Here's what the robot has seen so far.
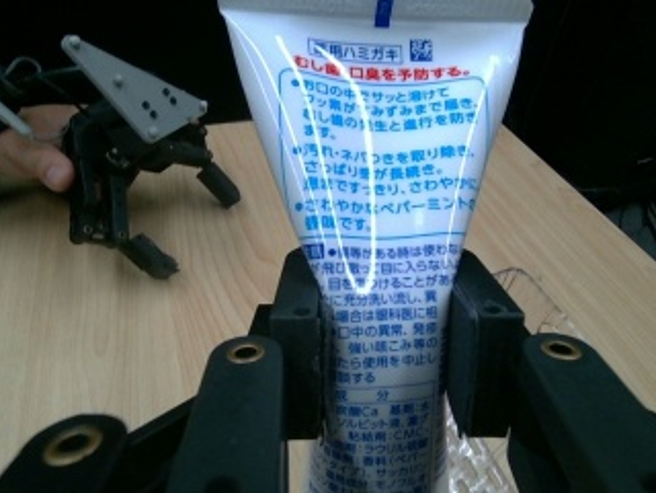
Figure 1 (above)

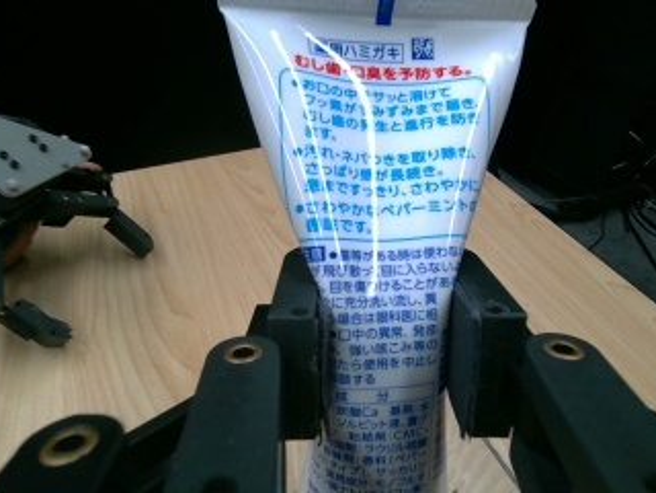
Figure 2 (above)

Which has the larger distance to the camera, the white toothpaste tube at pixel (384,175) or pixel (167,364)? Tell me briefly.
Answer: Pixel (167,364), it's more distant.
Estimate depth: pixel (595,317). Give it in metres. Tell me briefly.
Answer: Maybe 0.338 m.
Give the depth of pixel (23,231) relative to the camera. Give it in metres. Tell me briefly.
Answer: 0.325 m or so.
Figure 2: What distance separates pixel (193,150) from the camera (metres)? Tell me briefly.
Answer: Maybe 0.586 m.
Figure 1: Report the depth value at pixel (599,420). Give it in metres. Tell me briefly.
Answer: Looks like 0.052 m.
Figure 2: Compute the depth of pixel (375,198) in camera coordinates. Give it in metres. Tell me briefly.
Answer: Close to 0.077 m.
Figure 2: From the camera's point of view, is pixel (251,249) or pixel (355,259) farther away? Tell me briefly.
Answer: Pixel (251,249).
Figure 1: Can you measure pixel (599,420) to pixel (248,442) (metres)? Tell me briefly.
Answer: Straight line: 0.042 m.
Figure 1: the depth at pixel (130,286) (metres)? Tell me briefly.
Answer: It's roughly 0.339 m from the lens.
